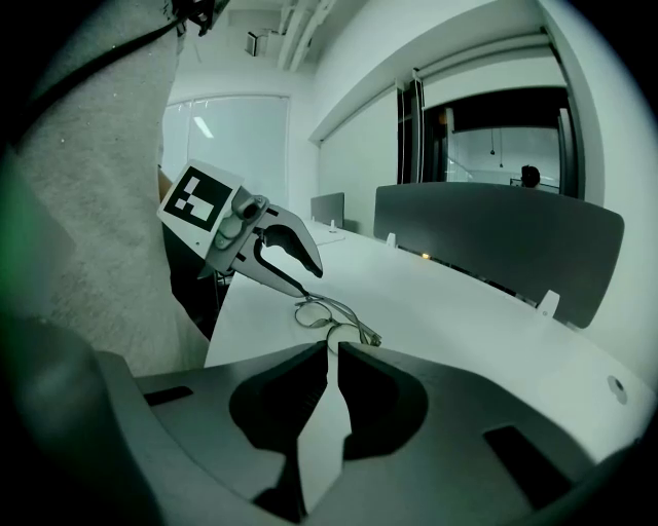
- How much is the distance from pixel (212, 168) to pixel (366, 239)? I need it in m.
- 0.730 metres.
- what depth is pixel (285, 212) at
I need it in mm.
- 195 millimetres.
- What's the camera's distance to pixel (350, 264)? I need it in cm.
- 46.5 centimetres.
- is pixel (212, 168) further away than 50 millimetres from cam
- Yes.
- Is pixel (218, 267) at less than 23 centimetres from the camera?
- Yes.
